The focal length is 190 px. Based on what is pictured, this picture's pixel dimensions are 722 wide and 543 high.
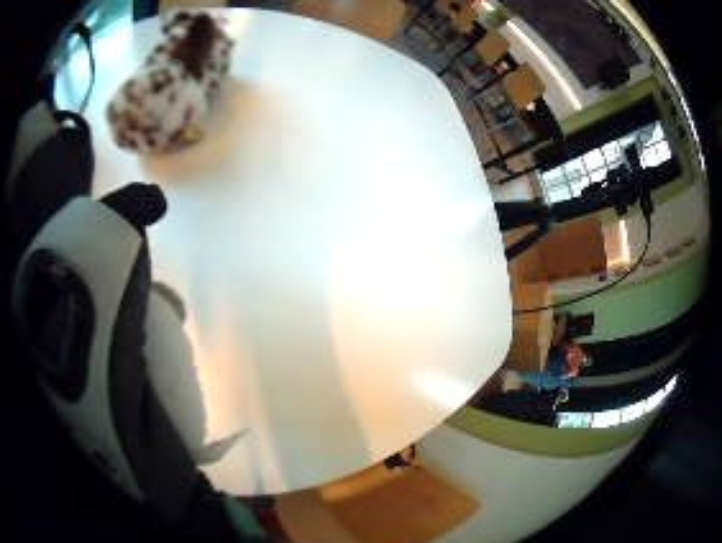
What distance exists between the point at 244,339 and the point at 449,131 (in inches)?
18.33

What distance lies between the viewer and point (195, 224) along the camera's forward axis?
125mm

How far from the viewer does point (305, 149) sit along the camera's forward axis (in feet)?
0.567

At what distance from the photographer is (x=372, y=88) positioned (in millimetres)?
221

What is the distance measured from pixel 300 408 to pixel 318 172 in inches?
9.34

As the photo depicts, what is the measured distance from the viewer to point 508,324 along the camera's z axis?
35.5 cm

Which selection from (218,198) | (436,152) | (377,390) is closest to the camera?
(218,198)

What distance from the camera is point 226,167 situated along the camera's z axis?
0.136m

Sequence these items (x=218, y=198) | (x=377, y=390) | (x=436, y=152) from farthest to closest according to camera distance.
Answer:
(x=436, y=152) → (x=377, y=390) → (x=218, y=198)

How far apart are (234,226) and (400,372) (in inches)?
9.17

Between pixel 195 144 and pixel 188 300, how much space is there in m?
0.147

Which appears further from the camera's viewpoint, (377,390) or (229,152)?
(377,390)

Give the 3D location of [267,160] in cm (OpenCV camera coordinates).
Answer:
(-9.0, -10.6, 15.4)

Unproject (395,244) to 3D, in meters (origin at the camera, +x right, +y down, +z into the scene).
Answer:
(0.040, -0.031, 0.219)

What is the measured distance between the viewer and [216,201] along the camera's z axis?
0.436 feet

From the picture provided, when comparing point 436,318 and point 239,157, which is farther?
point 436,318

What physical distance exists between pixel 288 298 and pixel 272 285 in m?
0.018

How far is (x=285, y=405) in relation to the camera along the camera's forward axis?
0.506 ft

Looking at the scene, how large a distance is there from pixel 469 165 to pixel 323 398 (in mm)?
457

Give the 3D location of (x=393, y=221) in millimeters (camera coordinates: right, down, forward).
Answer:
(38, -58, 220)

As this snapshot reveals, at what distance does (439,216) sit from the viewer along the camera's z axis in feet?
0.858

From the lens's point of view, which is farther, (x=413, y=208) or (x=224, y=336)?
(x=413, y=208)

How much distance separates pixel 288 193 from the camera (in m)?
0.165
